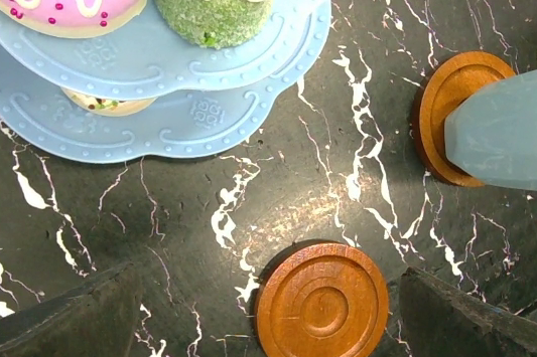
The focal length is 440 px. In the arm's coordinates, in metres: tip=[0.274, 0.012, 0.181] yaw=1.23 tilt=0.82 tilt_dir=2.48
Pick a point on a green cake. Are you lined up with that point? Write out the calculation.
Green cake: at (219, 23)
Going straight down, the gripper lands at: (196, 219)
Error right in the image ≈ -0.006 m, ignoring height (the point only appears right of the landing spot because of the viewpoint)
Error up in the image ≈ 0.095 m
Image right, in the arm's axes = (cos(yaw), sin(yaw)) = (cos(1.23), sin(1.23)) = (0.334, 0.942)
Image up, in the arm's axes = (-sin(yaw), cos(yaw)) = (-0.942, 0.334)
Move = error right × image right + error up × image up = -0.006 × (0.334, 0.942) + 0.095 × (-0.942, 0.334) = (-0.091, 0.026) m
Goal = tip + move = (0.274, 0.012) + (-0.091, 0.026) = (0.183, 0.038) m
Distance to move = √((-0.091)² + 0.026²) = 0.095 m
Lined up (within 0.02 m)? 0.095 ≥ 0.02, so no
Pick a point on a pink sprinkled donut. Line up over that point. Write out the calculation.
Pink sprinkled donut: at (68, 4)
Going straight down, the gripper lands at: (196, 219)
Error right in the image ≈ -0.063 m
Error up in the image ≈ 0.092 m
Image right, in the arm's axes = (cos(yaw), sin(yaw)) = (cos(1.23), sin(1.23)) = (0.334, 0.942)
Image up, in the arm's axes = (-sin(yaw), cos(yaw)) = (-0.942, 0.334)
Move = error right × image right + error up × image up = -0.063 × (0.334, 0.942) + 0.092 × (-0.942, 0.334) = (-0.108, -0.029) m
Goal = tip + move = (0.274, 0.012) + (-0.108, -0.029) = (0.166, -0.017) m
Distance to move = √((-0.108)² + (-0.029)²) = 0.112 m
Already lined up (within 0.02 m)? 0.112 ≥ 0.02, so no
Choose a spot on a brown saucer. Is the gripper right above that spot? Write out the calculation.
Brown saucer: at (322, 303)
Going straight down, the gripper lands at: (196, 219)
Error right in the image ≈ 0.096 m
Error up in the image ≈ -0.069 m
Image right, in the arm's axes = (cos(yaw), sin(yaw)) = (cos(1.23), sin(1.23)) = (0.334, 0.942)
Image up, in the arm's axes = (-sin(yaw), cos(yaw)) = (-0.942, 0.334)
Move = error right × image right + error up × image up = 0.096 × (0.334, 0.942) + (-0.069) × (-0.942, 0.334) = (0.097, 0.067) m
Goal = tip + move = (0.274, 0.012) + (0.097, 0.067) = (0.371, 0.079) m
Distance to move = √(0.097² + 0.067²) = 0.118 m
Lined up (within 0.02 m)? 0.118 ≥ 0.02, so no
